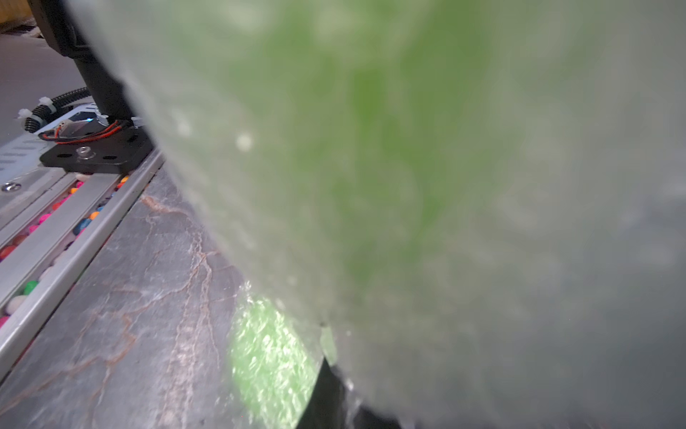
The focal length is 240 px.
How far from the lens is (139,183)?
0.707ft

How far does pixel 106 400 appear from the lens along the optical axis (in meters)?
0.109

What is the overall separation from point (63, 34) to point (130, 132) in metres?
0.082

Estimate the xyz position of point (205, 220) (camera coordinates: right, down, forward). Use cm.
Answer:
(-11.0, 0.8, 19.0)

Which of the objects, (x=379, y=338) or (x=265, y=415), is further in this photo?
(x=265, y=415)

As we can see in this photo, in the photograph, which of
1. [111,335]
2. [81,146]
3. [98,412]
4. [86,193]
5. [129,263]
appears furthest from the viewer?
[81,146]

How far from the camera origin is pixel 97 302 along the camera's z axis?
0.138m

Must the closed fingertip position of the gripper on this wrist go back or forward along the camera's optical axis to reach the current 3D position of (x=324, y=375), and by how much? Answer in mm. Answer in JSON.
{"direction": "back", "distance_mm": 27}

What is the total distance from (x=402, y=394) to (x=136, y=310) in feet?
0.494

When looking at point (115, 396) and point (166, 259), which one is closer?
point (115, 396)

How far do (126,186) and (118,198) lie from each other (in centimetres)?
1.7

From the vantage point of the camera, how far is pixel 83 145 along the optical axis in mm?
229

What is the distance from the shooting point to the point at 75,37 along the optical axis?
8.43 inches

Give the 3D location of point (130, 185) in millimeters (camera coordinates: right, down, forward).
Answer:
(-190, -20, 213)

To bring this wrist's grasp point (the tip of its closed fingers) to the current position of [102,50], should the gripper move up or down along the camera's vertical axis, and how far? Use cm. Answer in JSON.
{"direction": "up", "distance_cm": 19.3}

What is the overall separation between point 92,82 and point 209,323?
0.281 metres

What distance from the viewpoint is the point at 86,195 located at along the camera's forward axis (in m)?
0.199

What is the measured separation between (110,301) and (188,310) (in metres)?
0.044

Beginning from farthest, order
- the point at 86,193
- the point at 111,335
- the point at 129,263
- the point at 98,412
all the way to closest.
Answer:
the point at 86,193 > the point at 129,263 > the point at 111,335 > the point at 98,412

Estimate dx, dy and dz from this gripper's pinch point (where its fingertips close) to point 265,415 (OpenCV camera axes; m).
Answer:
(-0.037, 0.039, 0.016)

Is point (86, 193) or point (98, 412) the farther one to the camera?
point (86, 193)

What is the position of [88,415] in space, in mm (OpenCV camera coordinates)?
(-112, 84, 105)

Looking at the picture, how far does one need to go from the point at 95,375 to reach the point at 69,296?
0.055 metres

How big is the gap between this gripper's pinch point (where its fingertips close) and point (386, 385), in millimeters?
31

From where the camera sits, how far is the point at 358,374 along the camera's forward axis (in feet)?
0.223

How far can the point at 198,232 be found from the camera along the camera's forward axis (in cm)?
18.3

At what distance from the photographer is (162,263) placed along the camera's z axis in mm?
161
